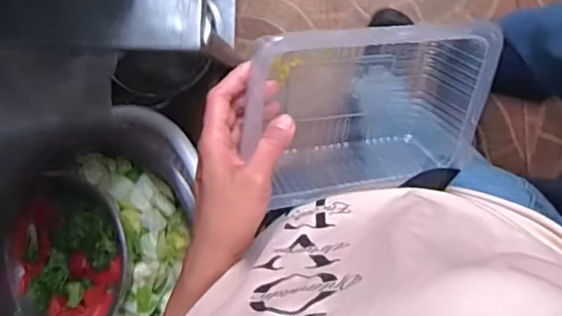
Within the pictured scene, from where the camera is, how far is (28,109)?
73.8cm

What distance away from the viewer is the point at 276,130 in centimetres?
41.0

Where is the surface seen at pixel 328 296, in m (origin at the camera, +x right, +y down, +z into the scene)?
(0.022, 0.069, 0.310)

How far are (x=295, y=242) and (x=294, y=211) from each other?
48 millimetres

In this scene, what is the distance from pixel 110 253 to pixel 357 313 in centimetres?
53.0

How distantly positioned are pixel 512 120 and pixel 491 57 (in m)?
0.918

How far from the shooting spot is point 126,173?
772mm

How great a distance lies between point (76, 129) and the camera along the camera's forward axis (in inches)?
28.64

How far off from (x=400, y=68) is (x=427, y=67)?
0.87 inches

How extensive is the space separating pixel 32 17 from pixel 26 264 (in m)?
0.323

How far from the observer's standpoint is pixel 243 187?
0.390 meters

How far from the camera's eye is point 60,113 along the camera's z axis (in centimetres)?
72.1

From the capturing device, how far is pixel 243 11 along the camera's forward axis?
1.288 metres

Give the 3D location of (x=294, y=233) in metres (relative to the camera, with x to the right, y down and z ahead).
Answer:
(0.007, 0.051, 0.415)

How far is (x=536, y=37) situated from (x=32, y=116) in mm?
688

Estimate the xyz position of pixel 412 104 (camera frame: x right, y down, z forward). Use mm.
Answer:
(109, -46, 519)

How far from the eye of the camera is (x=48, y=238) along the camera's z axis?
2.471 ft

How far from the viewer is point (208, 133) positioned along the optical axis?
0.412 metres
